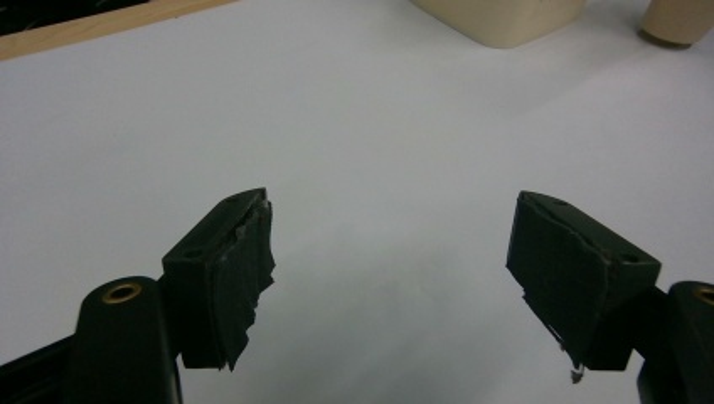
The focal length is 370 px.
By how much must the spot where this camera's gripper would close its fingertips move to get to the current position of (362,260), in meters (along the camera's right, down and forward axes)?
(-0.007, 0.024, 0.085)

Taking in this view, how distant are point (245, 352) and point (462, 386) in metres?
0.099

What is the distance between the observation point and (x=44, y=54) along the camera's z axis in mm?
307

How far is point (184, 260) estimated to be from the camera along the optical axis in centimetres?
6.6

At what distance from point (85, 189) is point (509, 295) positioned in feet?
0.829

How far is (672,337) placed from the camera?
61mm

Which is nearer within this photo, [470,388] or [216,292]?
[216,292]

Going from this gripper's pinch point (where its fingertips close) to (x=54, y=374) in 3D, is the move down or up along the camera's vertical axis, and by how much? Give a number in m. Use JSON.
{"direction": "down", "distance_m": 0.021}

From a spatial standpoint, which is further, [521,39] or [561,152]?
[521,39]

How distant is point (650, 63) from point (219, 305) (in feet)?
1.376

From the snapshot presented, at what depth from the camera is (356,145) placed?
0.826 feet

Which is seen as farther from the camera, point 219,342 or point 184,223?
point 184,223

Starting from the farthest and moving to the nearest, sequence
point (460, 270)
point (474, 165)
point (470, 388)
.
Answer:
point (474, 165) → point (460, 270) → point (470, 388)

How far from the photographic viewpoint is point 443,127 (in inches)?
10.48

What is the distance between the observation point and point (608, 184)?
238 mm

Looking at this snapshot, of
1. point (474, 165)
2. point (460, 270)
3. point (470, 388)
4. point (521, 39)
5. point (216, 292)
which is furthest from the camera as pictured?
point (521, 39)

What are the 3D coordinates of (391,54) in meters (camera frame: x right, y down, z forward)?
(0.030, -0.131, 0.323)

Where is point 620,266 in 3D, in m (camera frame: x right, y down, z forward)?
(0.048, 0.012, 0.066)

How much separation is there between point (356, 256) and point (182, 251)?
135 mm

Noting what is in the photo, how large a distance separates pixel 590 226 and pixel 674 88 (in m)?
0.331

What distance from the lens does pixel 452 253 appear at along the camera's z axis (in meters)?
0.202

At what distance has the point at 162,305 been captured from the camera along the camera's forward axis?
64mm

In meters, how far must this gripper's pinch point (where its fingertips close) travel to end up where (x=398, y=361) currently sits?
0.084

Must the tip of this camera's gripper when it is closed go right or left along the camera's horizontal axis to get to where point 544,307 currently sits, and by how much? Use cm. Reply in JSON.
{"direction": "right", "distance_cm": 3.4}

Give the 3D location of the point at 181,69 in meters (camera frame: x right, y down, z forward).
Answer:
(-0.145, -0.109, 0.299)

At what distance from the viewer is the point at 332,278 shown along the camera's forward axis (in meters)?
0.191

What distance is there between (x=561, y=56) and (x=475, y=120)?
0.445 ft
